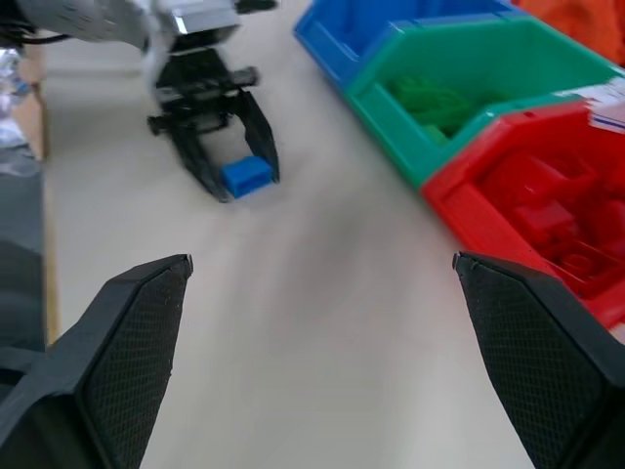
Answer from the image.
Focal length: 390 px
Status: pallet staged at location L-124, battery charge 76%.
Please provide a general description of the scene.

A robotic gripper at the upper left holds a small blue block over a pale work surface. Coloured plastic bins, including blue, green and red ones, are arranged along the upper right. Two dark gripper fingers extend into view from the lower corners.

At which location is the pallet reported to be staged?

Location L-124

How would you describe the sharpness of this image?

The image is somewhat soft, with noticeable blur in the background.

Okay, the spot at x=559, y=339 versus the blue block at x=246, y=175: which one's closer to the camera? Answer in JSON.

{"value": "spot at x=559, y=339"}

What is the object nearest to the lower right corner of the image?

It is a black gripper finger with a textured inner surface.

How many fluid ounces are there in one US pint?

16 fluid ounces

